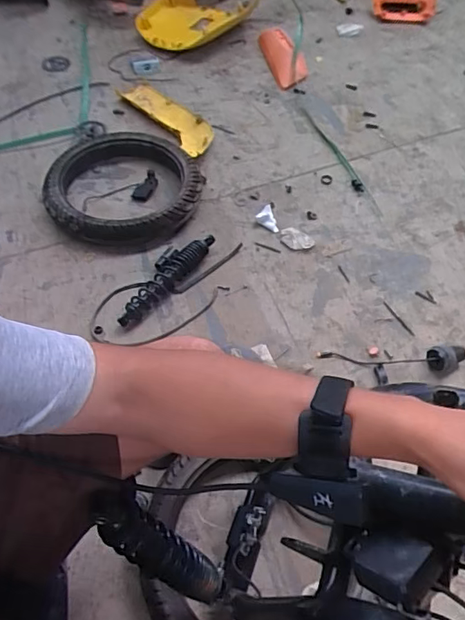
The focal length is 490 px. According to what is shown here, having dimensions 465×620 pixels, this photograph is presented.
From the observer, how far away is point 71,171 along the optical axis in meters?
1.168

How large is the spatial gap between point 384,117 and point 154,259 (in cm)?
76.2

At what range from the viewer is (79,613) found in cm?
70.7

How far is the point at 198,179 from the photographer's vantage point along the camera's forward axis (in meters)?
1.128

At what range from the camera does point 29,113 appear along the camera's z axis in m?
1.272

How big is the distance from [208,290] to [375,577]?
2.372ft

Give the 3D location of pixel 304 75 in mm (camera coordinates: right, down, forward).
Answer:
(211, -685, 1420)

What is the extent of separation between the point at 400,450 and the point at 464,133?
4.183 ft

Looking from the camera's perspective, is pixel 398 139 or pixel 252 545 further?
pixel 398 139

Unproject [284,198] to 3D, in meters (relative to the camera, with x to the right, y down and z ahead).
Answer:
(0.127, -0.268, 1.173)

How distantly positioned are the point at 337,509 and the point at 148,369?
0.169 meters

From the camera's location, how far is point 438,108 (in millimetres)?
1376

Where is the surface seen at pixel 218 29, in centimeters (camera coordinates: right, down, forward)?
(-4.3, -82.1, 142.8)

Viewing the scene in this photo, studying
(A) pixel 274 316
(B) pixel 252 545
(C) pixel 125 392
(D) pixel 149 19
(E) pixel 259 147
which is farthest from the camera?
(D) pixel 149 19

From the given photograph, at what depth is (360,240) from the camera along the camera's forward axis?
1119 mm

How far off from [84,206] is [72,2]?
0.863m

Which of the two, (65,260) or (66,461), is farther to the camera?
(65,260)

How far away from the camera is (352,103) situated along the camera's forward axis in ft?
4.500

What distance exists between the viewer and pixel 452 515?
0.367 m

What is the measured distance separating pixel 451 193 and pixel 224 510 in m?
0.927

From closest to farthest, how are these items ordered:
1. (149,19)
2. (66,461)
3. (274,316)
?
(66,461)
(274,316)
(149,19)

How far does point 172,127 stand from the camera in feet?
4.115

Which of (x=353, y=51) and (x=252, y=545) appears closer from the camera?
(x=252, y=545)
